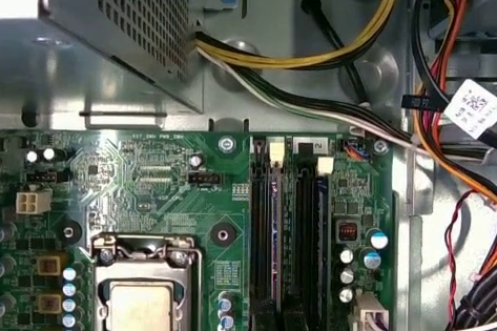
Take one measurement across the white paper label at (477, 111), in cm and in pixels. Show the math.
True size ~ 1.3 cm
Edge pixels: (454, 95), (494, 123)
Size in pixels = sqrt((494 - 454)**2 + (123 - 95)**2) = 49 px
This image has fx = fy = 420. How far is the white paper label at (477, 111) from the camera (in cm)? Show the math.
Distance from the camera = focal length * true size / size in pixels = 420 * 1.3 / 49 = 11.1 cm
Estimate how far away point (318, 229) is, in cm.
18.8
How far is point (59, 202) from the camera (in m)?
0.201
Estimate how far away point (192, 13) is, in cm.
17.9
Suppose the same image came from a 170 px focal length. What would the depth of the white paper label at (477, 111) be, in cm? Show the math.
Distance from the camera = focal length * true size / size in pixels = 170 * 1.3 / 49 = 4.5 cm
